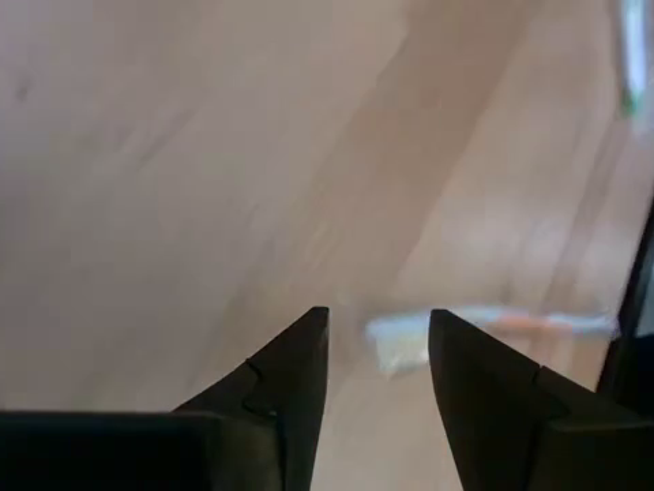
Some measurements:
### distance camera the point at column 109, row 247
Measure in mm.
around 91 millimetres

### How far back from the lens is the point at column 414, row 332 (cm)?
around 14.3 centimetres

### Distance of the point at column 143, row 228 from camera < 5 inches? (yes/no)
yes

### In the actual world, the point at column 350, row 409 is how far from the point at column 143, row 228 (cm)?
around 8.0 centimetres

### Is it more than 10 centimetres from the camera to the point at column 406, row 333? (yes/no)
yes

